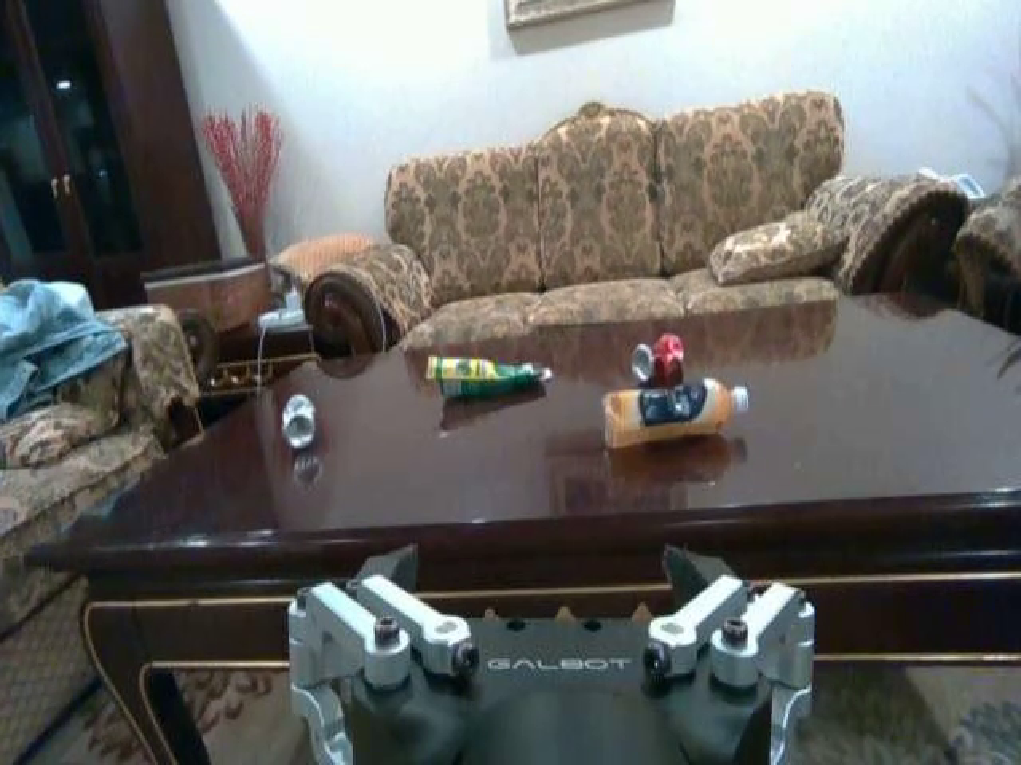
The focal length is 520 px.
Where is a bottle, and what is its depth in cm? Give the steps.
Pixel: (696, 407)
Edges: (605, 421), (749, 400)
Size in pixels = √((749 - 605)² + (421 - 400)²) = 146 px
Real size ≈ 22.0 cm
Distance = focal length × real size / size in pixels = 520 × 22.0 / 146 = 78.4 cm
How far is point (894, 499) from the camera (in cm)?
64.0
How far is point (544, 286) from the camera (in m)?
2.39
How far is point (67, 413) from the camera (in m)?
1.37
